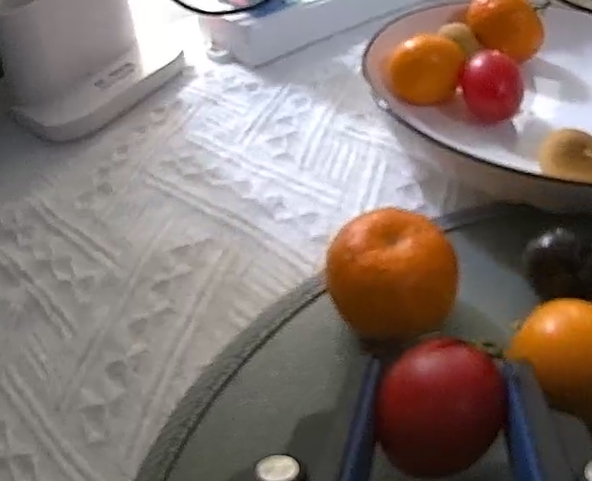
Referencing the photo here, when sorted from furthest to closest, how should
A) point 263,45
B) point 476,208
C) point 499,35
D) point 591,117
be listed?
point 263,45
point 499,35
point 591,117
point 476,208

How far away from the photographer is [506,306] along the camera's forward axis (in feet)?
0.498

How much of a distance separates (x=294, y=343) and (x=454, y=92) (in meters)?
0.134

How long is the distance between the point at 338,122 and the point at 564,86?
116 mm

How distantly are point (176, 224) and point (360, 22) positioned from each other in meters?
0.191

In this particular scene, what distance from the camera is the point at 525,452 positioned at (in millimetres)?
78

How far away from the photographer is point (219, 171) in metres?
0.220

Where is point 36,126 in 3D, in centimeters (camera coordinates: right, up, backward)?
(-14.6, 6.0, -25.5)

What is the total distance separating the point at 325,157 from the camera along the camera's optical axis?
219 millimetres

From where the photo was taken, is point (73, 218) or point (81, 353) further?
point (73, 218)

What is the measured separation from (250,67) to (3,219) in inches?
6.18

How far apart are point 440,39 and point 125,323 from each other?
0.172 meters

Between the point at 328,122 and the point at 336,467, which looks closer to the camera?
the point at 336,467

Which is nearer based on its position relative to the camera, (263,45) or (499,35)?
(499,35)

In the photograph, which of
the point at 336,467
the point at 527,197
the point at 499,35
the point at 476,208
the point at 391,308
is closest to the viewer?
the point at 336,467

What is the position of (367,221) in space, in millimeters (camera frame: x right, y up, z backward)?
(19, 5, -141)

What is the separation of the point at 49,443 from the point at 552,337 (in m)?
0.150

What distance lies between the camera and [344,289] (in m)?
0.134

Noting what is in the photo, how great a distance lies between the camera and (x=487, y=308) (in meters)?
0.153

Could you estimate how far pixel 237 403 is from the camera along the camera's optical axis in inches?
5.62

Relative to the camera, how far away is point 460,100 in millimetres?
223

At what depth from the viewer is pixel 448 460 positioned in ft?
0.317

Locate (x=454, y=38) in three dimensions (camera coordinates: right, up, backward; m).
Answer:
(0.075, 0.102, -0.235)
